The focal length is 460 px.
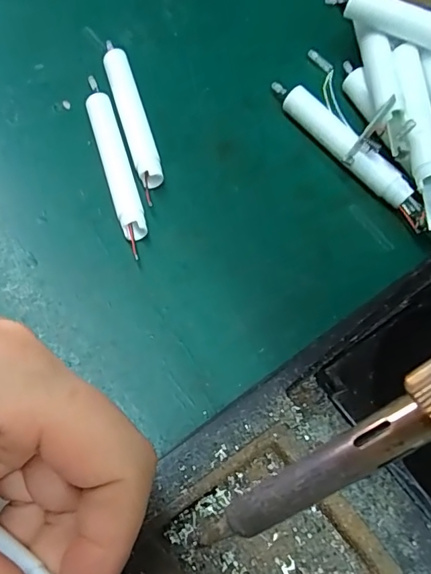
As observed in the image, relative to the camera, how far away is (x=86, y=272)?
0.702ft

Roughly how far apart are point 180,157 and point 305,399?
13.9 centimetres

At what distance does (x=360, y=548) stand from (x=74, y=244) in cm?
17.7

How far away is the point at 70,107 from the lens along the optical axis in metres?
0.252

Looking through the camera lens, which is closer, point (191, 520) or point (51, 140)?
point (191, 520)

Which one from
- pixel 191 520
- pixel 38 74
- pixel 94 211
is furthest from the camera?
pixel 38 74

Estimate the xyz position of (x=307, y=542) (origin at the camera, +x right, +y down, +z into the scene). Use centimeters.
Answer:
(3.5, 10.0, 17.1)

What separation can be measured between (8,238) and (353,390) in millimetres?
167

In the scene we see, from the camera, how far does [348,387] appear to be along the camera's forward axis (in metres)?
0.179

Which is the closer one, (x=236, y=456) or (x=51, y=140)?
(x=236, y=456)

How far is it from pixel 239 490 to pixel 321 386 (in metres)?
0.053

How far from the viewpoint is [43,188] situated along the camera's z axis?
229mm

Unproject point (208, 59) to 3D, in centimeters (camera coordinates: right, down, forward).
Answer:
(-0.7, -12.3, 28.2)

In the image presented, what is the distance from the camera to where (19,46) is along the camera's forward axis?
267 mm

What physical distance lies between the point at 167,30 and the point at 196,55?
0.026 metres

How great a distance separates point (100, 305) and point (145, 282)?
0.024m

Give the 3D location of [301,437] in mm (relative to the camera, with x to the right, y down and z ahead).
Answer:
(33, 61, 181)

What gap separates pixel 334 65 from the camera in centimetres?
28.4

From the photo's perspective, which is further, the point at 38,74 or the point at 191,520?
the point at 38,74

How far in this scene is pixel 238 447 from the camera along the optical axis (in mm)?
175

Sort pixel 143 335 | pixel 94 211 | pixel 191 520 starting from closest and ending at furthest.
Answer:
pixel 191 520
pixel 143 335
pixel 94 211

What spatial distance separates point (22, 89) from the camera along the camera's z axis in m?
0.254

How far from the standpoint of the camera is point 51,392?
0.096m
